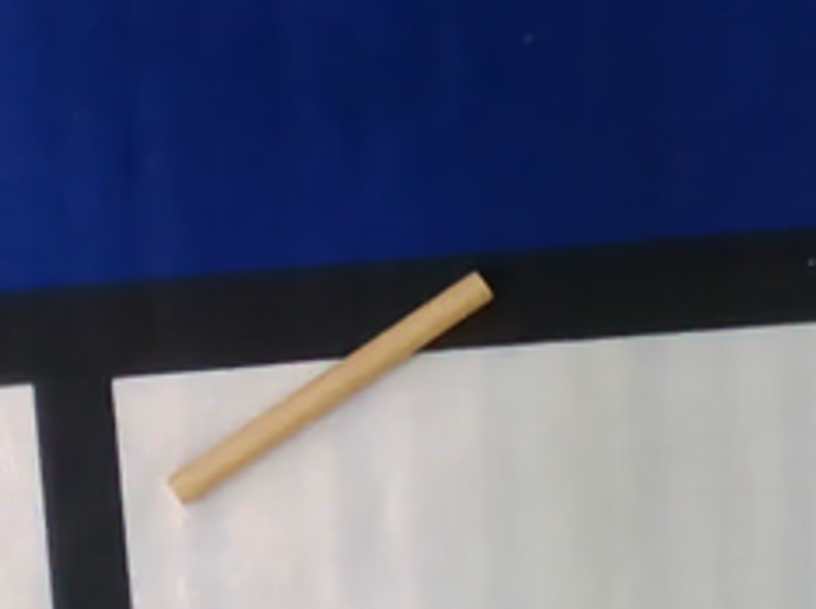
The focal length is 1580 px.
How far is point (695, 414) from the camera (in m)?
0.430
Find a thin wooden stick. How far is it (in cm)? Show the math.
Pixel: (460, 299)
Opposite edges: (177, 491), (485, 284)
Apparent span = √((485 − 177)² + (491 − 284)²) = 371 px
Physical span ≈ 9.9 cm
Distance = focal length × physical span ÷ apparent span = 1580 × 9.9 ÷ 371 = 42.2 cm
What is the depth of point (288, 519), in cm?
42.7
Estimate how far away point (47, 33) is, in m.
0.426
